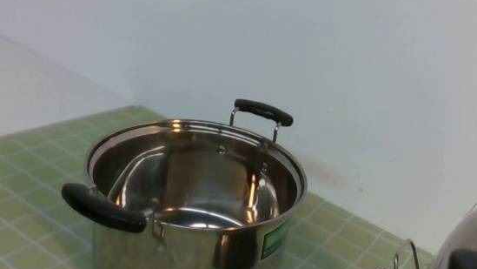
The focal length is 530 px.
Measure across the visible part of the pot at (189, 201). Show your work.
Actual span ~ 21.7 cm
Edge pixels: (93, 246), (305, 191)
Span in pixels = sqrt((305 - 93)**2 + (246 - 191)**2) = 219 px
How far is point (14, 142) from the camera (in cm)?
74.9
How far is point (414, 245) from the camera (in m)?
0.706
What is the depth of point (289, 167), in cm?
60.0
